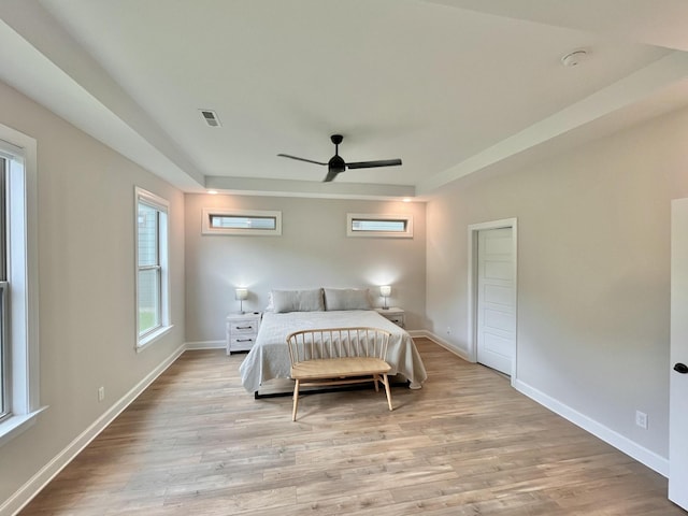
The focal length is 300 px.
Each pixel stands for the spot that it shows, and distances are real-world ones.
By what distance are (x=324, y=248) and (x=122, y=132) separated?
136 inches

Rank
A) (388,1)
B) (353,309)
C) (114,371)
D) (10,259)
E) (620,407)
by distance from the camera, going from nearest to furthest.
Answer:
(388,1), (10,259), (620,407), (114,371), (353,309)

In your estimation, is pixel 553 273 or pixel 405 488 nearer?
pixel 405 488

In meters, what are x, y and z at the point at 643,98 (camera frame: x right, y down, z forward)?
(1.96, -1.04, 1.95)

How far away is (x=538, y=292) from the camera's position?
3279 millimetres

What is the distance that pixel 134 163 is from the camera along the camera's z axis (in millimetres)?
3344

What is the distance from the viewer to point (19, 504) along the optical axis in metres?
1.82

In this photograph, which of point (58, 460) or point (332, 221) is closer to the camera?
point (58, 460)

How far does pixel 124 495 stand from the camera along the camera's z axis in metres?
1.94

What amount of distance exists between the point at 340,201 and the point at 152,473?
4.47 meters

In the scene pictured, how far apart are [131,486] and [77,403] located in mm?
857

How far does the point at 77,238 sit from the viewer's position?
240 cm

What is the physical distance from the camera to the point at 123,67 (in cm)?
199

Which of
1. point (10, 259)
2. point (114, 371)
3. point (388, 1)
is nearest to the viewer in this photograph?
point (388, 1)

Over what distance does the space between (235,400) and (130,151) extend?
2.78 metres

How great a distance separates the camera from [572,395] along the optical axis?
2859 millimetres

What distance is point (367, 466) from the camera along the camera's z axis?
7.30 feet

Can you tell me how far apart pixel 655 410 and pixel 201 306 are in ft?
18.2

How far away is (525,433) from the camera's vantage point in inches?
105

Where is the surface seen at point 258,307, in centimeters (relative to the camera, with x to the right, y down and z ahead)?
(-150, 88, 525)

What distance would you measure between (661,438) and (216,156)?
503cm

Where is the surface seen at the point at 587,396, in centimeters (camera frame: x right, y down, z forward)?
(222, 126, 272)

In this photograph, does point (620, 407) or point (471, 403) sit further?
point (471, 403)
